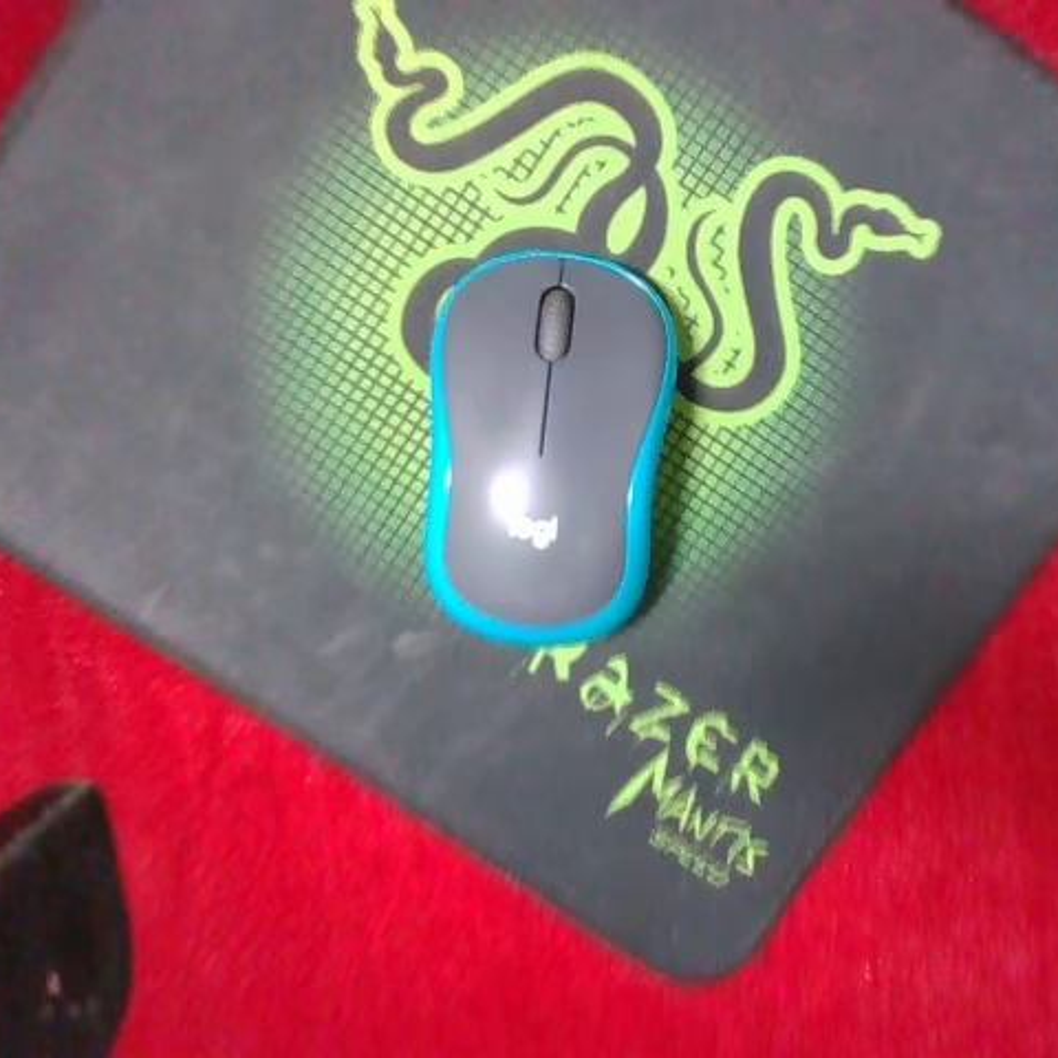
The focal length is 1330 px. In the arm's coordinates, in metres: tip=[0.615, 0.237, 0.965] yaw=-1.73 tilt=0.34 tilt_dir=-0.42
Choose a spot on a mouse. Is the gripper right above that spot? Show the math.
Mouse: pixel (554, 347)
Where the gripper would land: (561, 603)
Error right in the image: about -0.001 m
Error up in the image: about 0.060 m
Image right, in the arm's axes = (cos(yaw), sin(yaw)) = (cos(-1.73), sin(-1.73)) = (-0.159, -0.987)
Image up, in the arm's axes = (-sin(yaw), cos(yaw)) = (0.987, -0.159)
Move = error right * image right + error up * image up = -0.001 * (-0.159, -0.987) + 0.060 * (0.987, -0.159) = (0.059, -0.009) m
Target = tip + move = (0.615, 0.237) + (0.059, -0.009) = (0.674, 0.228) m
Length of the move = sqrt(0.059^2 + (-0.009)^2) = 0.060 m
Lined up (within 0.02 m)? 0.060 >= 0.02, so no
